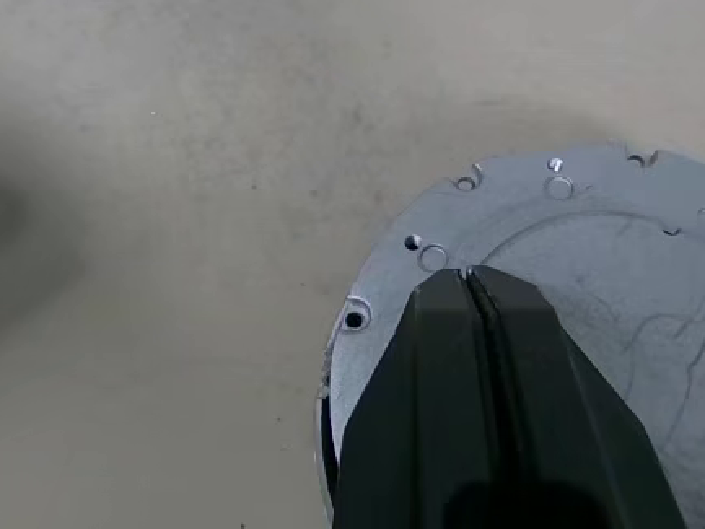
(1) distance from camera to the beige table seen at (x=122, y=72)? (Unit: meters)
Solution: 0.184 m
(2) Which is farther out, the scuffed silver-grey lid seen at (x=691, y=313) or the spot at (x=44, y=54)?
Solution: The spot at (x=44, y=54)
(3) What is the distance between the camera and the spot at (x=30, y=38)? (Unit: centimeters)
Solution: 19.1 cm
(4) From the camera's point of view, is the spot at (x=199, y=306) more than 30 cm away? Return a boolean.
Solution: False
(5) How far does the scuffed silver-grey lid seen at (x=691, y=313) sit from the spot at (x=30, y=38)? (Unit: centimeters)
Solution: 19.1 cm
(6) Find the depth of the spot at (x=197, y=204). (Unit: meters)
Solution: 0.167 m
